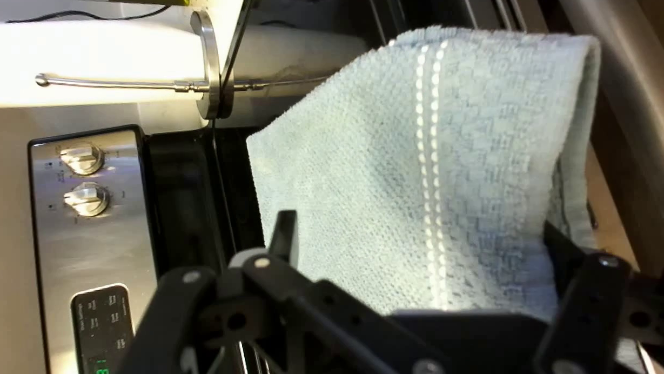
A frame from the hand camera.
Question: For this photo, is the towel at x=364, y=155 or the spot at x=532, y=284 closer to the camera?
Answer: That's the spot at x=532, y=284.

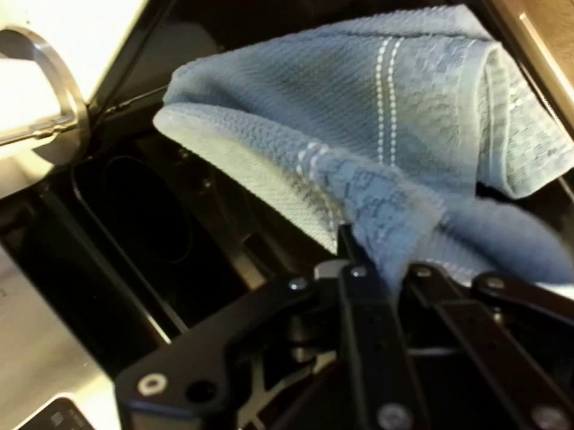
Question: For this photo, is the spot at x=429, y=132 or the spot at x=184, y=73 closer to the camera?
Answer: That's the spot at x=429, y=132.

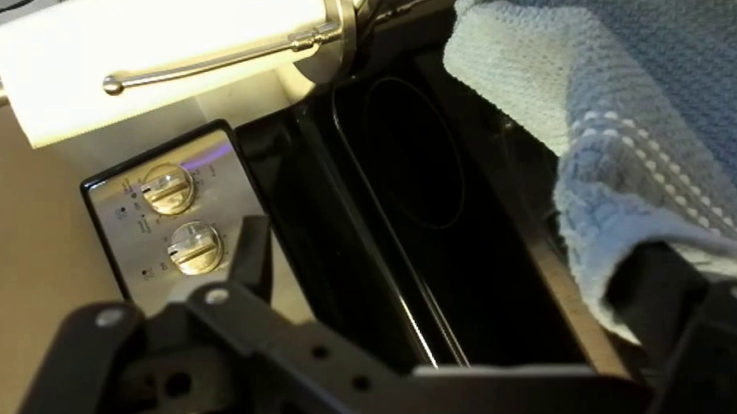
Question: For this photo, is the paper towel roll at x=164, y=41 or the cloth at x=693, y=74 closer to the camera?
Answer: That's the cloth.

